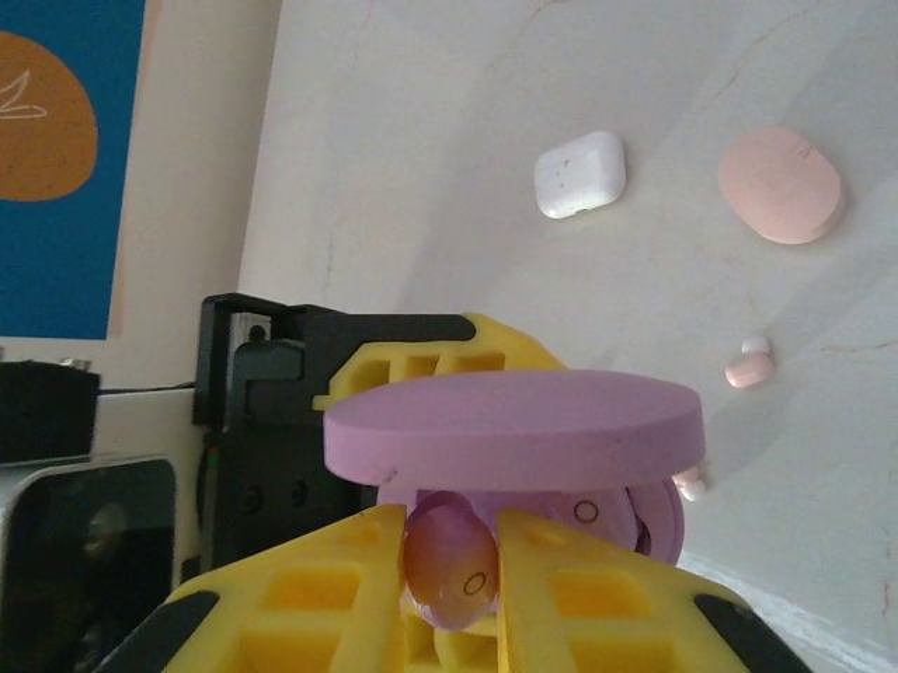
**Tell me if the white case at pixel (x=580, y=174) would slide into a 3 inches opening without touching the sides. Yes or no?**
yes

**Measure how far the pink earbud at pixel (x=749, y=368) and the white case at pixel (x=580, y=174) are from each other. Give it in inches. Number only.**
5.7

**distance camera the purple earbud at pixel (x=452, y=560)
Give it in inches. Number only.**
3.3

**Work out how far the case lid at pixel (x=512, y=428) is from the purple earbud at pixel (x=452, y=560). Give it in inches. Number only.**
1.1

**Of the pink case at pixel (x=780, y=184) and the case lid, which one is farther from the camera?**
pink case

